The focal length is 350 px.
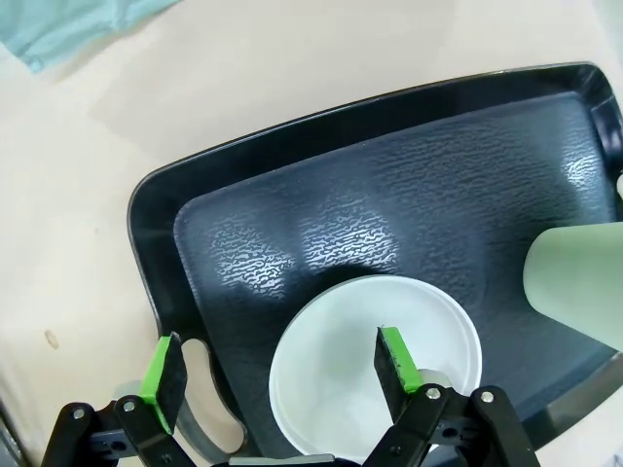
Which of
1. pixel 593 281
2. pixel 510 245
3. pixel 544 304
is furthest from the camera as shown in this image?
pixel 510 245

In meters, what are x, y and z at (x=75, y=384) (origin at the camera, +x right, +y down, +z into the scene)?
(-0.178, 0.112, 0.219)

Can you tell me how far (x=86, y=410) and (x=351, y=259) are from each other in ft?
0.557

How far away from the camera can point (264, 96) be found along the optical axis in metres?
0.217

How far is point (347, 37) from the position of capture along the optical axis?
21.8 centimetres

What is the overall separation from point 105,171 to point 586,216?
0.373 m

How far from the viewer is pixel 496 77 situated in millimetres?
195

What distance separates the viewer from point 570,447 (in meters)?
0.240

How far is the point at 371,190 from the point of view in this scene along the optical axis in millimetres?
218

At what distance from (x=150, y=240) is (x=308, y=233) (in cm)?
9.7

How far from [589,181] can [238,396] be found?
32.4 cm

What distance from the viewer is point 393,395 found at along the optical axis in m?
0.115

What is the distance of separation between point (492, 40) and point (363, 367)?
0.851ft

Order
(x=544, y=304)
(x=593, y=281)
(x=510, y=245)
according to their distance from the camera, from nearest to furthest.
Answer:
(x=593, y=281) → (x=544, y=304) → (x=510, y=245)

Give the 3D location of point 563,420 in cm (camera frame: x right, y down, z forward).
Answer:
(21.9, 15.2, 21.3)

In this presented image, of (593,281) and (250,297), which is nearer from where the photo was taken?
(593,281)

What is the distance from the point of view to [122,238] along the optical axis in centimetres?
21.7

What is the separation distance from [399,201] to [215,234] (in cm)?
11.8

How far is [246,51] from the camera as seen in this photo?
216 millimetres

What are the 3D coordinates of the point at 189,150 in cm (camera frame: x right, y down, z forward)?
(-7.5, -5.9, 21.7)

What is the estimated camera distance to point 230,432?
0.223 metres
